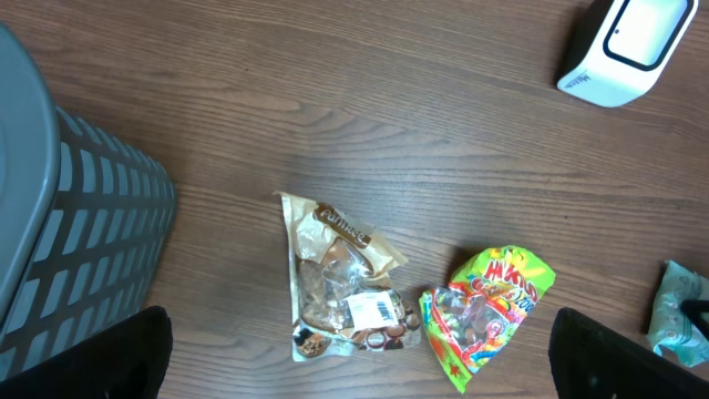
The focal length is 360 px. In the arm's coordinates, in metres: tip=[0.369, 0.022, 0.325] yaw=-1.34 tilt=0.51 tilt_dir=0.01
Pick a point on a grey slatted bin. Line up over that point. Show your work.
Grey slatted bin: at (86, 192)
Going straight down, the gripper lands at: (321, 241)
Gap right in the image ≈ -0.143 m
Gap up in the image ≈ 0.042 m
Image right, in the arm's axes = (cos(yaw), sin(yaw)) = (cos(-1.34), sin(-1.34)) = (0.229, -0.973)
Image up, in the arm's axes = (-sin(yaw), cos(yaw)) = (0.973, 0.229)
Move = gap right × image right + gap up × image up = -0.143 × (0.229, -0.973) + 0.042 × (0.973, 0.229) = (0.008, 0.149) m
Goal = tip + move = (0.369, 0.022) + (0.008, 0.149) = (0.377, 0.171) m
Distance to move = √(0.008² + 0.149²) = 0.149 m
Lined up before the move (within 0.02 m)? 0.149 ≥ 0.02, so no
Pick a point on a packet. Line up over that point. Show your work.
Packet: at (473, 311)
Going straight down, the gripper lands at: (321, 241)
Gap right in the image ≈ 0.169 m
Gap up in the image ≈ -0.077 m
Image right, in the arm's axes = (cos(yaw), sin(yaw)) = (cos(-1.34), sin(-1.34)) = (0.229, -0.973)
Image up, in the arm's axes = (-sin(yaw), cos(yaw)) = (0.973, 0.229)
Move = gap right × image right + gap up × image up = 0.169 × (0.229, -0.973) + (-0.077) × (0.973, 0.229) = (-0.036, -0.182) m
Goal = tip + move = (0.369, 0.022) + (-0.036, -0.182) = (0.333, -0.160) m
Distance to move = √((-0.036)² + (-0.182)²) = 0.186 m
Lined up before the move (within 0.02 m)? 0.186 ≥ 0.02, so no
